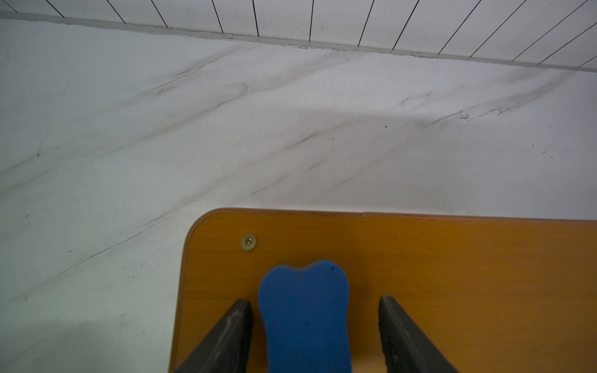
(1) In this picture, how far from the camera is the shelf at x=452, y=274 (centimetres)?
Solution: 10.5 cm
(2) At what distance from the camera does the blue eraser at x=303, y=284 appear (centimetres)?
Solution: 8.4 cm
(3) What is the distance between the camera and pixel x=552, y=278 (centimetres)?
Solution: 10.8 cm
(4) How far away does pixel x=357, y=174 sit from the point where this was shot (centimetres)?
Solution: 26.6 cm
(5) Determine whether pixel x=411, y=120 or pixel x=473, y=231 is closer to the camera.
Solution: Pixel x=473, y=231
